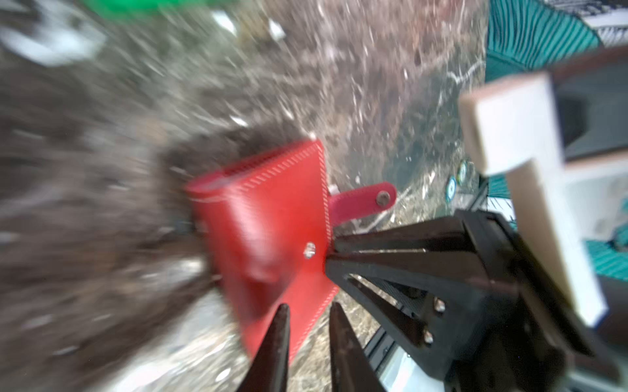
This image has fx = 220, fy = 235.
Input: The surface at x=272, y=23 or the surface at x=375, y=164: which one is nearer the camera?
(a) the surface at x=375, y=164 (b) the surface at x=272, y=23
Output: b
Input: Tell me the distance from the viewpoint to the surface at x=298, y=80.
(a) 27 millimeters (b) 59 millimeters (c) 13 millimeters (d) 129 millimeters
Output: d
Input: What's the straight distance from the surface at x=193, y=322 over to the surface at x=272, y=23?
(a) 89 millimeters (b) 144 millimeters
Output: b
